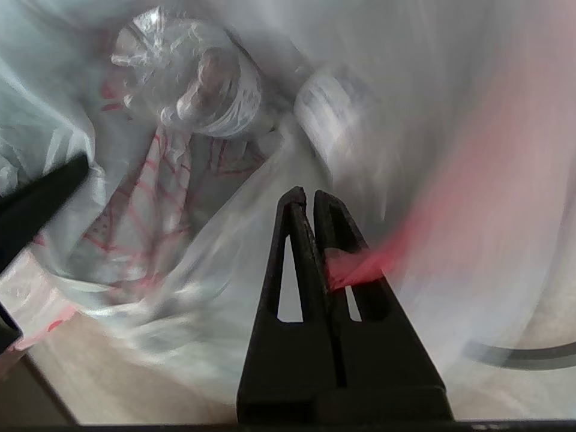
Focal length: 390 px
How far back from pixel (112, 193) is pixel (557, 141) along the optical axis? 14.5 cm
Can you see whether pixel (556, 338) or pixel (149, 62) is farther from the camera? pixel (556, 338)
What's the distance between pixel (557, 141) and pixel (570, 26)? 9.5 cm
